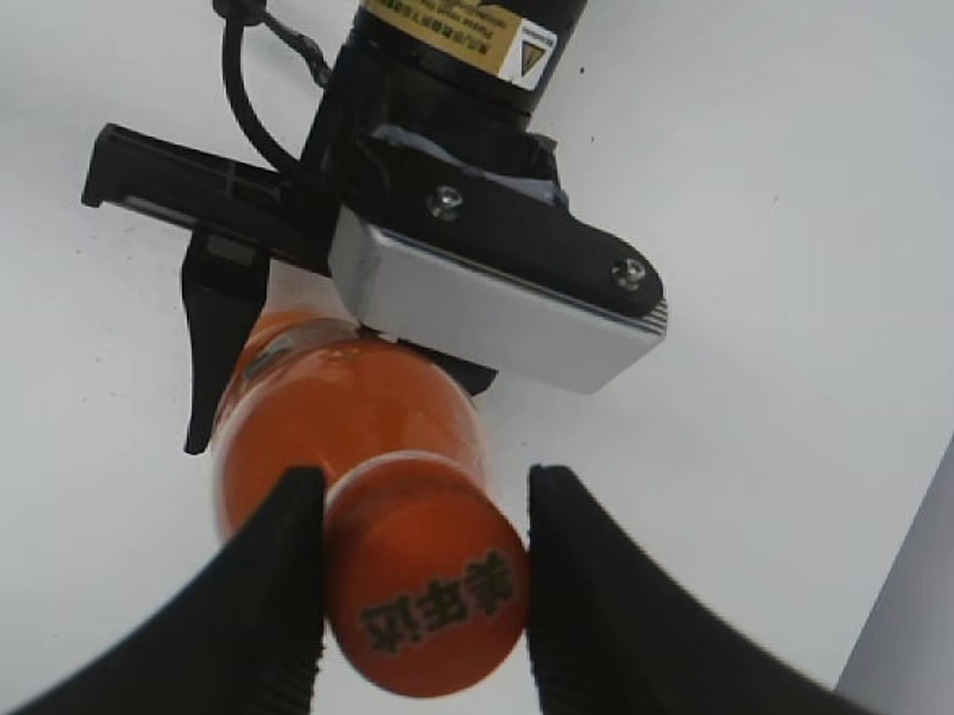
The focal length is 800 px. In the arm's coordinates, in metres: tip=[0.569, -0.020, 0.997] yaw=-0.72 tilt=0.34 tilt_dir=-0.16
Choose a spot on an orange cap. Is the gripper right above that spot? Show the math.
Orange cap: pixel (424, 595)
Spot straight below the gripper: (430, 528)
Offset right in the image ≈ -0.004 m
Offset up in the image ≈ -0.003 m
Image right, in the arm's axes = (cos(yaw), sin(yaw)) = (cos(-0.72), sin(-0.72)) = (0.752, -0.659)
Image up, in the arm's axes = (-sin(yaw), cos(yaw)) = (0.659, 0.752)
Move = offset right * image right + offset up * image up = -0.004 * (0.752, -0.659) + (-0.003) * (0.659, 0.752) = (-0.005, 0.000) m
Target = tip + move = (0.569, -0.020) + (-0.005, 0.000) = (0.564, -0.020) m
Distance to move = sqrt((-0.005)^2 + 0.000^2) = 0.005 m
Lined up (within 0.02 m)? 0.005 < 0.02, so yes
